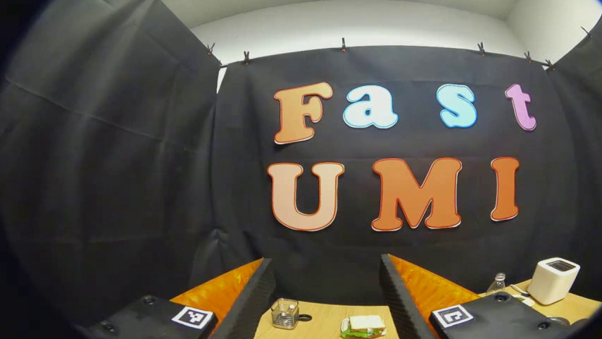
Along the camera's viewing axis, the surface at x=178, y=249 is 649 mm out.
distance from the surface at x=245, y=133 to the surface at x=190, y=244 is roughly 596 mm
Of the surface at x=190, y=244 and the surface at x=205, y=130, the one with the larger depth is the surface at x=205, y=130.
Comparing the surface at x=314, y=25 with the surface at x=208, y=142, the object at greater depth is the surface at x=314, y=25.
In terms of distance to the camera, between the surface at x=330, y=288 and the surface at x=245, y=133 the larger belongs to the surface at x=245, y=133.
